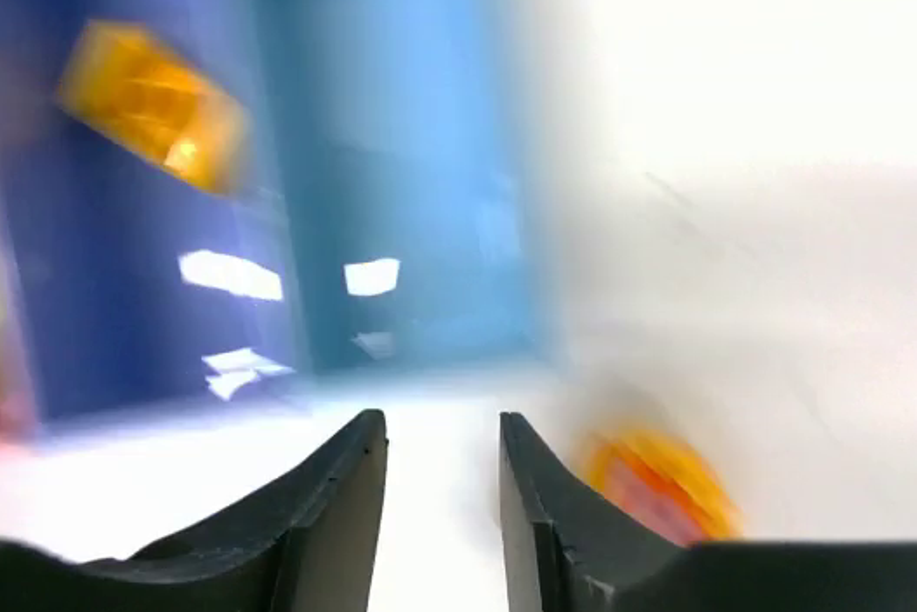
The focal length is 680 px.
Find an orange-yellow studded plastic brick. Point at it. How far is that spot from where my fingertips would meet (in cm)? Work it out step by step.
Where the fingertips would meet: at (439, 429), depth ≈ 14.9 cm
Orange-yellow studded plastic brick: at (129, 86), depth ≈ 22.2 cm
Ahead = object depth − fingertip depth = 22.2 − 14.9 = 7.3 cm
Right of the fingertips ≈ -10.5 cm
Down from the fingertips ≈ -10.3 cm
Distance = √(ahead² + right² + down²) = √(7.3² + (-10.5)² + (-10.3)²) = 16.4 cm
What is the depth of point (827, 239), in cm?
25.6
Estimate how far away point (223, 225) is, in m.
0.248
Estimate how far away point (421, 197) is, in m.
0.249
